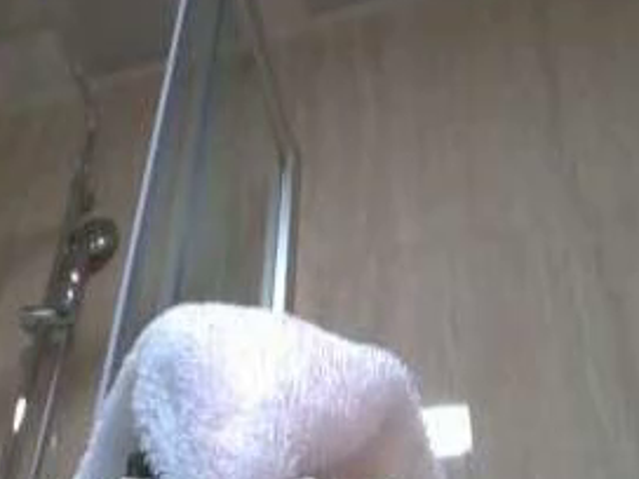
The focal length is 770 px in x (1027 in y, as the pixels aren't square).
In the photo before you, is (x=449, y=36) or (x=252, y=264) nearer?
(x=252, y=264)

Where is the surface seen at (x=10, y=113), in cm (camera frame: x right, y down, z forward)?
(-86.5, -26.6, 203.5)

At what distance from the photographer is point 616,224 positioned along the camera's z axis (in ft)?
4.674

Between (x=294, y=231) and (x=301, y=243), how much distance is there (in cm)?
2.3

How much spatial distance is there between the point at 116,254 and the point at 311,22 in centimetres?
66.5

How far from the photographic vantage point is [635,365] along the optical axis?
1.276 m

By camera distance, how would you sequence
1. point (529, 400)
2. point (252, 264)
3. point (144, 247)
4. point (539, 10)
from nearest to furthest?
point (144, 247) < point (529, 400) < point (252, 264) < point (539, 10)

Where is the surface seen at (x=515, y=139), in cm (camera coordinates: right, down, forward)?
(36.8, -14.6, 157.9)

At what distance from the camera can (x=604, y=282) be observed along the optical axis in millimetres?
1368

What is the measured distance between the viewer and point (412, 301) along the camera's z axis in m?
1.422

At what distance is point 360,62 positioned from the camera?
1810 millimetres

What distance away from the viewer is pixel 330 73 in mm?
1813

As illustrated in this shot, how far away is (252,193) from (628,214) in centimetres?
66.4

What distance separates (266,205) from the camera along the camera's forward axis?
5.168ft

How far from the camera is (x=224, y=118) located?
142.2cm

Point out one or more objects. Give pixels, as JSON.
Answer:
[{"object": "towel", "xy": [264, 386]}]

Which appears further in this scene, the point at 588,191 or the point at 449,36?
the point at 449,36

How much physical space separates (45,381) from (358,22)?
97.3 centimetres
